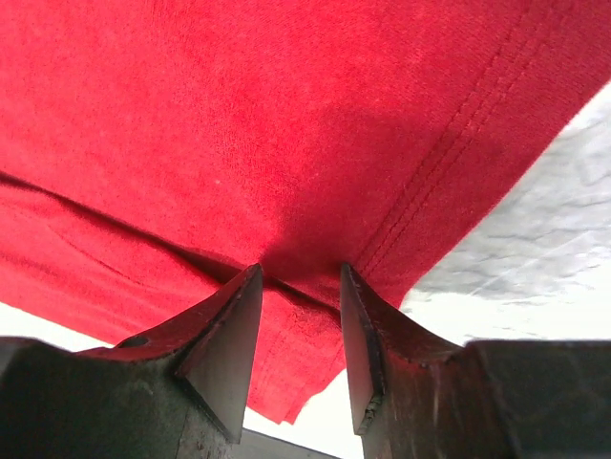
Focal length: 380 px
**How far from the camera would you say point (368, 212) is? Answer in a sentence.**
From the viewpoint of this photo, point (368, 212) is 4.9 in away.

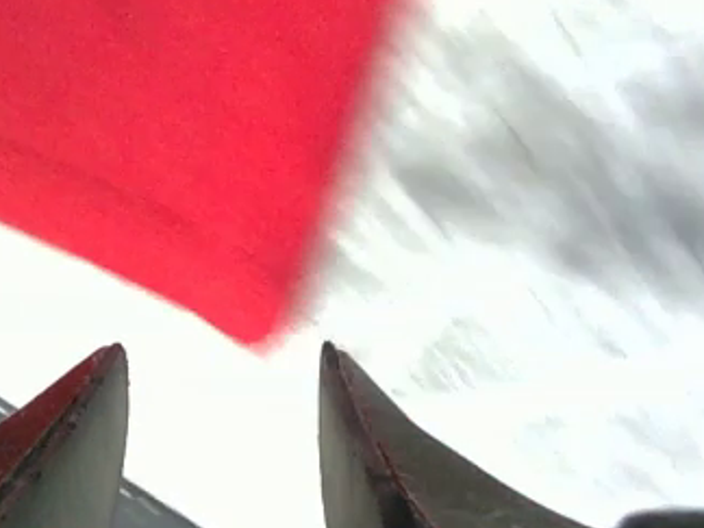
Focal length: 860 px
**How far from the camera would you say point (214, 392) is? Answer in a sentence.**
From the viewpoint of this photo, point (214, 392) is 9.9 in away.

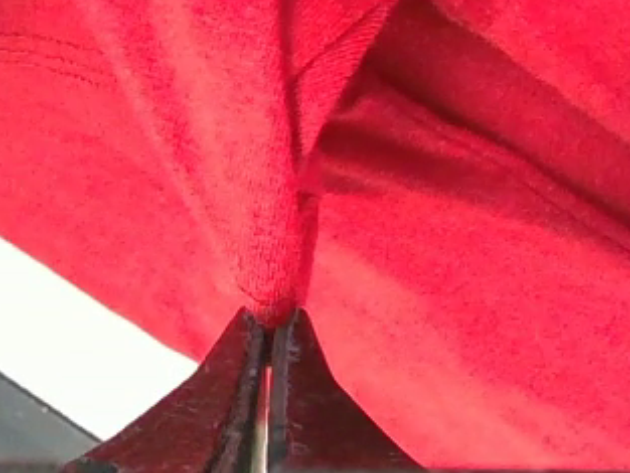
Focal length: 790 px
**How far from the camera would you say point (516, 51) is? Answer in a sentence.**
From the viewpoint of this photo, point (516, 51) is 5.6 in away.

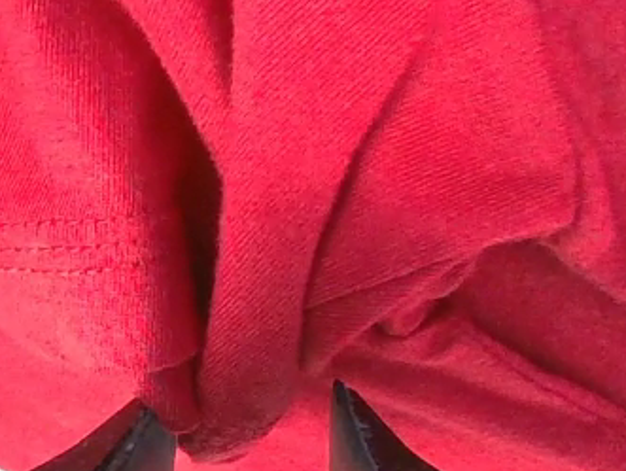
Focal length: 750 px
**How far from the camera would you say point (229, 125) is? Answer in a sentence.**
From the viewpoint of this photo, point (229, 125) is 4.2 in away.

